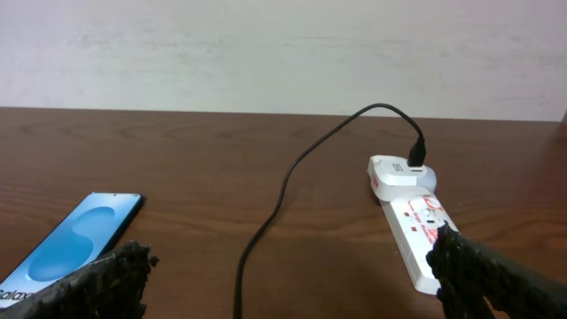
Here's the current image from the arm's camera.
[request] Euclidean distance, fingertips → the white adapter located at [404, 184] (cm)? Leave out the unit.
[reply] 28.0
[request] Along the gripper's pointing direction, how far is the fingertip plane from the phone located at [85, 235] (cm)? Leave out the unit.
[reply] 17.4
